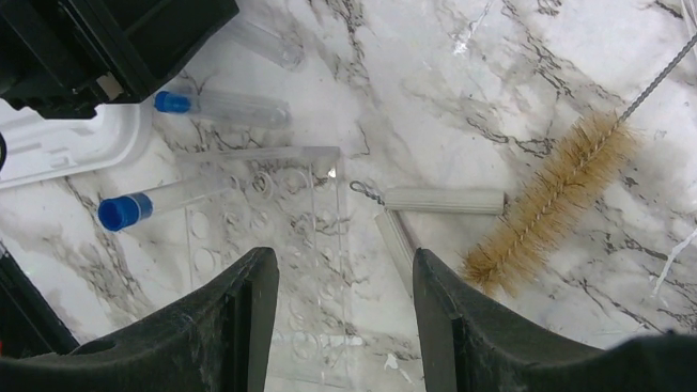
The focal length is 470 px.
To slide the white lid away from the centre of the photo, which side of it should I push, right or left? right
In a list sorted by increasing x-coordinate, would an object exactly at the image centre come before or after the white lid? after
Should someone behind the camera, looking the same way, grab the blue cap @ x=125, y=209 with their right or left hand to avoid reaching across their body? left
